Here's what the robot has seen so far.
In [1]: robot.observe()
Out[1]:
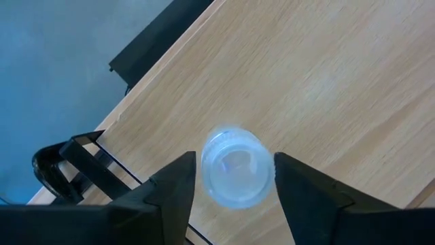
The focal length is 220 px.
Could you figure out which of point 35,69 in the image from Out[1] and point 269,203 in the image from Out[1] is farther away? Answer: Point 35,69 in the image from Out[1].
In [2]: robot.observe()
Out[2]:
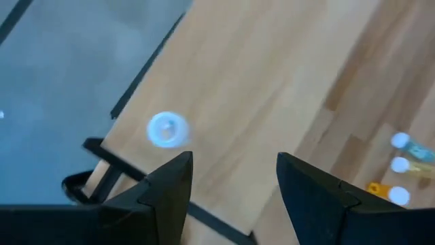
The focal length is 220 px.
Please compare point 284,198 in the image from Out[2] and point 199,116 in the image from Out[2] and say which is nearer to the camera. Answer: Point 284,198 in the image from Out[2].
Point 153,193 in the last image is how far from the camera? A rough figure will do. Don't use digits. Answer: Six centimetres.
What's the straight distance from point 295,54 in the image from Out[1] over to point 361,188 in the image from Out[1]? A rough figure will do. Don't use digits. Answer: Ten centimetres.
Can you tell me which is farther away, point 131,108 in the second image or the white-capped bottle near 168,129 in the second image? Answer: Point 131,108 in the second image.
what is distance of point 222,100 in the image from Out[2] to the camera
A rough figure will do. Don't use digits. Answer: Twenty-five centimetres.
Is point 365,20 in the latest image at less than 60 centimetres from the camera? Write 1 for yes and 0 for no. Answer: 1
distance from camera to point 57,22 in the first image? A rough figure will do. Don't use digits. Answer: One hundred seven centimetres.
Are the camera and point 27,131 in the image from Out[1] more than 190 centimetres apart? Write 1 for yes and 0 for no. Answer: 0
